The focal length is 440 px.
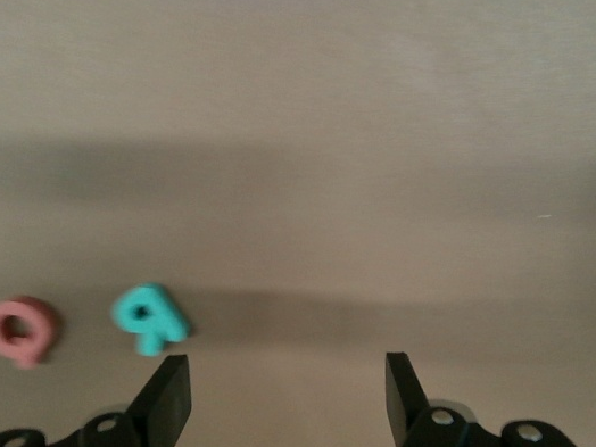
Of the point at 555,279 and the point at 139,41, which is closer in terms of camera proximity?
the point at 139,41

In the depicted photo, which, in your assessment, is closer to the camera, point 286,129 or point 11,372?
point 286,129

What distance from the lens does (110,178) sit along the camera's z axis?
0.220 metres

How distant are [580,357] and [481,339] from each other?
0.187 feet

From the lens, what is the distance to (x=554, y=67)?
200mm

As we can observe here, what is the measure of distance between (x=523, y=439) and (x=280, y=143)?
0.156 m

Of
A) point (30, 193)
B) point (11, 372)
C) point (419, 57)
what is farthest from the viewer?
point (11, 372)

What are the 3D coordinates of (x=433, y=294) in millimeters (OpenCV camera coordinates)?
(72, 37, 230)

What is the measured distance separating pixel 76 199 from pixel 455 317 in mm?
205

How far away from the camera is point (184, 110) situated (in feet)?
0.692

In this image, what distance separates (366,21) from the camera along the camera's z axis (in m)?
0.198

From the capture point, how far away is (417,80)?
0.204 metres

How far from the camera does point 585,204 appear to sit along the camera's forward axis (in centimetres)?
21.5

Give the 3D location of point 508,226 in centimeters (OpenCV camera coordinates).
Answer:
(10.8, 0.2, 22.0)

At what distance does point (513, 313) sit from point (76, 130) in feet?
0.792

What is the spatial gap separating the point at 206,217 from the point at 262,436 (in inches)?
5.11

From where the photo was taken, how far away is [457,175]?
21.4 centimetres

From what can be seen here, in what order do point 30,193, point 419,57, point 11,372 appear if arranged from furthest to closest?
point 11,372
point 30,193
point 419,57

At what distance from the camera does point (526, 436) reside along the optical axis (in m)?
0.099

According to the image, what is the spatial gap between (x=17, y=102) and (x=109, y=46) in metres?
0.053

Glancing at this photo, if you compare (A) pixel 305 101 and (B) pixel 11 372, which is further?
(B) pixel 11 372

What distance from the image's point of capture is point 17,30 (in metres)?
0.204

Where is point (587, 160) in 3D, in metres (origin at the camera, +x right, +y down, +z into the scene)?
(0.144, -0.031, 0.210)
